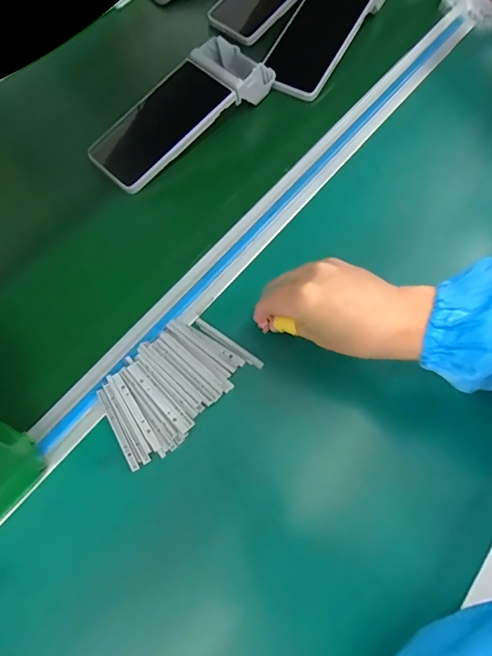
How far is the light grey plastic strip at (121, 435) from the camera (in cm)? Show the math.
Endpoints: (100, 389), (136, 470)
True size ≈ 7.3 cm
Size in pixels = √((136 - 100)² + (470 - 389)²) = 89 px
Focal length ≈ 430 px
Distance from the camera = focal length · true size / size in pixels = 430 · 7.3 / 89 = 35.3 cm
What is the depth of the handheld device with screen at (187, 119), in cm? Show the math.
Endpoints: (114, 182), (247, 57)
True size ≈ 20.4 cm
Size in pixels = √((247 - 114)² + (182 - 57)²) = 183 px
Distance from the camera = focal length · true size / size in pixels = 430 · 20.4 / 183 = 47.9 cm
